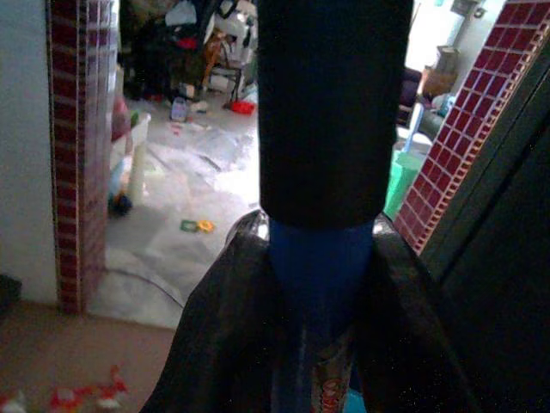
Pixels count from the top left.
In terms of depth, which comes first from the camera: the spot at pixel 85,191 or the blue-and-black handle at 320,259? Pretty sure it's the blue-and-black handle at 320,259.
In terms of depth, which comes first from the camera: the spot at pixel 132,262 or the spot at pixel 58,62? Pretty sure it's the spot at pixel 58,62.
In terms of depth, which comes first from the camera: the spot at pixel 452,144 or the spot at pixel 64,29? Pretty sure it's the spot at pixel 64,29.
So how far away from us is the spot at pixel 100,341 in this picture? Roughly 37.2 inches.
Tell me the distance from the viewpoint to the spot at pixel 68,385. 33.0 inches, roughly.
Straight-line distance, the blue-and-black handle at 320,259 to the spot at pixel 64,29? Best guess: 30.6 inches.
